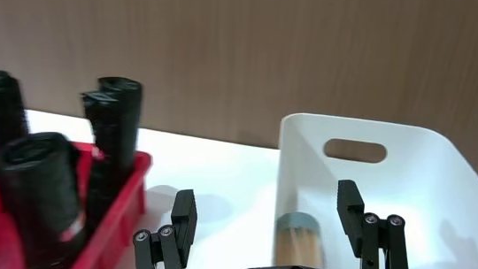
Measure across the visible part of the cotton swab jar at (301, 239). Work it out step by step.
Real size ≈ 4.5 cm
Edges: (275, 238), (320, 241)
Size in pixels = √((320 − 275)² + (241 − 238)²) = 45 px
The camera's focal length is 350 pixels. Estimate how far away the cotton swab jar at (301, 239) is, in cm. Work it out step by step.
Depth = focal length × real size ÷ size in pixels = 350 × 4.5 ÷ 45 = 35.0 cm
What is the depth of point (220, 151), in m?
0.540
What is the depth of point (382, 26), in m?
0.452
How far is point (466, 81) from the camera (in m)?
0.461
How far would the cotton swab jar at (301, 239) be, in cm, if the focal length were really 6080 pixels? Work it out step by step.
Depth = focal length × real size ÷ size in pixels = 6080 × 4.5 ÷ 45 = 608.0 cm
